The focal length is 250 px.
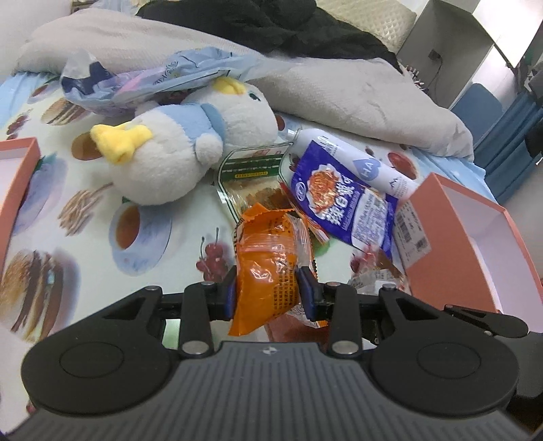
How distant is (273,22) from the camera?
0.509 m

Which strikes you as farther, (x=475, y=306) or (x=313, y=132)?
(x=313, y=132)

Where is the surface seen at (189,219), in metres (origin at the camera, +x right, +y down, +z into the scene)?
(-0.090, 0.007, 0.272)

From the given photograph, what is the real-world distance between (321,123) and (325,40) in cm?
30.3

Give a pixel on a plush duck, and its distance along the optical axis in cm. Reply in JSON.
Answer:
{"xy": [176, 149], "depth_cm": 21.0}

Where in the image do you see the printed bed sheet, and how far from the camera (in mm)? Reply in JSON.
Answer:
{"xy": [101, 217], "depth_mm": 230}

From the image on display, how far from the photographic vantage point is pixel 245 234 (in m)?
0.152

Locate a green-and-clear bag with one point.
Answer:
(251,169)

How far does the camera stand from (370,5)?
123.5 cm

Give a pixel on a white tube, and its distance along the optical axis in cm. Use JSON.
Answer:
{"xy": [356, 159], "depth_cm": 36.7}

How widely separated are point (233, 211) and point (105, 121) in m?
0.250

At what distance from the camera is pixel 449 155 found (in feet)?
2.309

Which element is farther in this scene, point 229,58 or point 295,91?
point 295,91

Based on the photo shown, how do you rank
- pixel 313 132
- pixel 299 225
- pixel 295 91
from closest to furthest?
pixel 299 225 → pixel 313 132 → pixel 295 91

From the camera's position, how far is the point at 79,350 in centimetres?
4.7

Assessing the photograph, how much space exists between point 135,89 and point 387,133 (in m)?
0.500

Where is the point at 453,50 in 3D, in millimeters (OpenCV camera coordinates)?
(1492, -1338, 1335)

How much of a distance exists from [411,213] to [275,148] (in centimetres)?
22.1

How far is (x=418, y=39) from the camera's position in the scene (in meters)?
1.421

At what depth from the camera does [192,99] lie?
26.8cm

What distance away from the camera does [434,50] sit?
57.79 inches
